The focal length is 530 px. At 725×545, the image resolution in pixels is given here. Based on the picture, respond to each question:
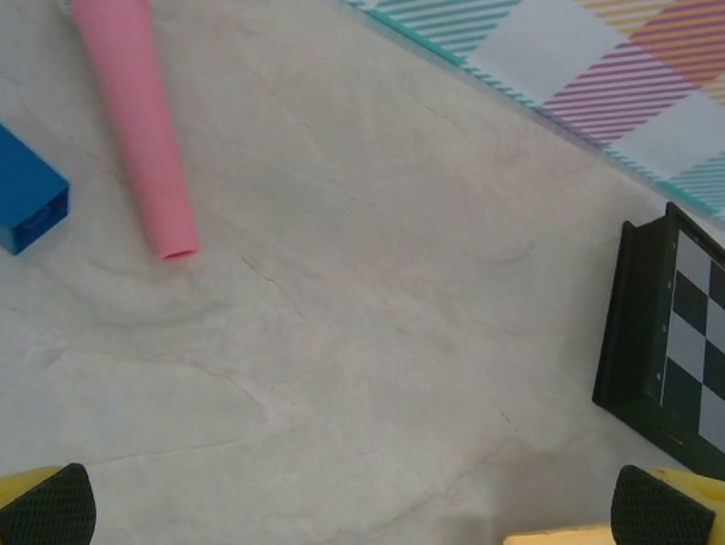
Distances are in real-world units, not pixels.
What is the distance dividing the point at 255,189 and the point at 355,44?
0.150m

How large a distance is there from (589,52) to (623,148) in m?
0.127

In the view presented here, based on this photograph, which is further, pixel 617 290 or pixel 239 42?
pixel 617 290

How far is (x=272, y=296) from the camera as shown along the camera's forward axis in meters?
0.289

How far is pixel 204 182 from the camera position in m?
0.291

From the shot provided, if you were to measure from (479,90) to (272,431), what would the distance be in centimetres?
32.1

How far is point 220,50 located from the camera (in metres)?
0.326

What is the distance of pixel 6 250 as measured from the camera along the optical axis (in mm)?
233

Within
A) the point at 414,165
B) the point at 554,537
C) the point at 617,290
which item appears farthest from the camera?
the point at 617,290

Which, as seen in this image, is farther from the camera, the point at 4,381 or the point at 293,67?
the point at 293,67

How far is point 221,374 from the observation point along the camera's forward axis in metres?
0.262

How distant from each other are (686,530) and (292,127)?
302mm

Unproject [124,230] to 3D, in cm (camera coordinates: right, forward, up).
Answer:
(-11.8, 26.2, 2.1)

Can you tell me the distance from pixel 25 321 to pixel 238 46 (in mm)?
206

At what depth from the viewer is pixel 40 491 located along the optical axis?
7.6 centimetres

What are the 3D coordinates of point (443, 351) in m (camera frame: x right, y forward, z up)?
(0.050, 0.333, -0.049)

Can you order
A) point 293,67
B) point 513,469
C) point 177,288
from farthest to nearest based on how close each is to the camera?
point 293,67, point 513,469, point 177,288

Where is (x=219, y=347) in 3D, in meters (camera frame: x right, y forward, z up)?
(-0.072, 0.265, -0.038)

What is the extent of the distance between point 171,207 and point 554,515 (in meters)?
0.293

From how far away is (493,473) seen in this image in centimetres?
32.1

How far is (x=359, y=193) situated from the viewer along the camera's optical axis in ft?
1.120

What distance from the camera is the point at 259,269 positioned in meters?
0.291

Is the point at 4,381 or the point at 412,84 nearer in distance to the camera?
the point at 4,381
